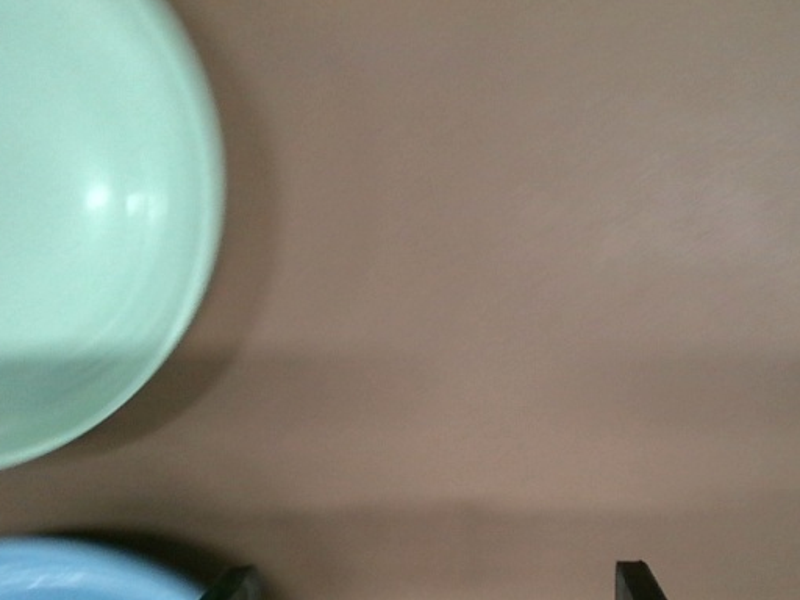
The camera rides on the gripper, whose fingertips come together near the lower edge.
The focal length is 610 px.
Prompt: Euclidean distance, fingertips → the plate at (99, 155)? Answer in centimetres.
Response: Roughly 19.6 cm.

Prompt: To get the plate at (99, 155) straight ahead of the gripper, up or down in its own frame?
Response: Up.

